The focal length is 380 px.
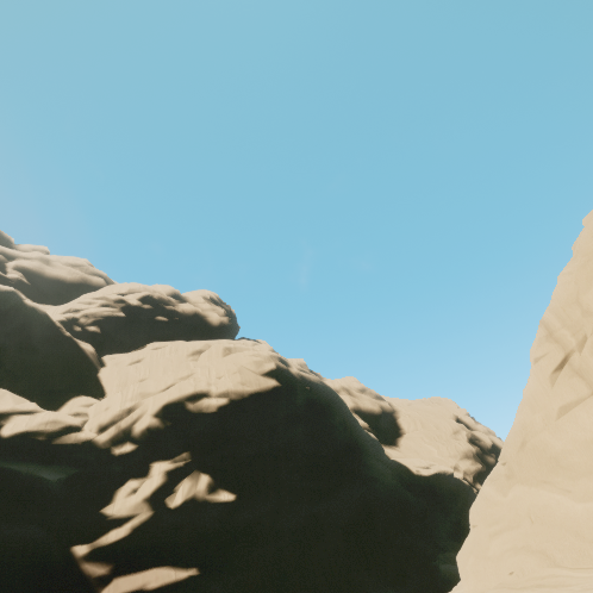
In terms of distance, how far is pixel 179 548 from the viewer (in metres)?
30.8

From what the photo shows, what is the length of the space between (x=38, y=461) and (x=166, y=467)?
34.7ft

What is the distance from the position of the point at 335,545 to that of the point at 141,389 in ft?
86.3

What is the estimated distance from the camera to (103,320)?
181 ft

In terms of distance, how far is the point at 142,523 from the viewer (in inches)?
1204

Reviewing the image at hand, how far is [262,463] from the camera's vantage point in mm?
38216

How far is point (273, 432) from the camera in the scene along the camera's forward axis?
4212cm

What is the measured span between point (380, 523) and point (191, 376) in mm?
29031

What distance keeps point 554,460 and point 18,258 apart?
84311mm

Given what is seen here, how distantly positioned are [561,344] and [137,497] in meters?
33.4

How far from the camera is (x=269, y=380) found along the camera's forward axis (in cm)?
4388

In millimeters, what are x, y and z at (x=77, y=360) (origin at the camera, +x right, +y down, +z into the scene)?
(-27435, 8189, 46814)

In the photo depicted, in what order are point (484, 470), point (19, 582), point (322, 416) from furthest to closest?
point (484, 470) → point (322, 416) → point (19, 582)

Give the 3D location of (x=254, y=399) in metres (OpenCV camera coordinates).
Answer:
(-4.69, 11.43, 40.89)

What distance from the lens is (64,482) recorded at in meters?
32.8

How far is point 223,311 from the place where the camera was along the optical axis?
75.6 m

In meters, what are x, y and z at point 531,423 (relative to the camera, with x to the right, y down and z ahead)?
(10.09, 5.54, 16.29)

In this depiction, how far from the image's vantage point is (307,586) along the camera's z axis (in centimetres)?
3277

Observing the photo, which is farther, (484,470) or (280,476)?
(484,470)

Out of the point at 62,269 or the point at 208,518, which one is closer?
the point at 208,518

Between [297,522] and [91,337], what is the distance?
119 feet

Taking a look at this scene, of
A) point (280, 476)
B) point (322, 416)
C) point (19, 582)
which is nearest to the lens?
point (19, 582)

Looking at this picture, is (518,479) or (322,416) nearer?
(518,479)
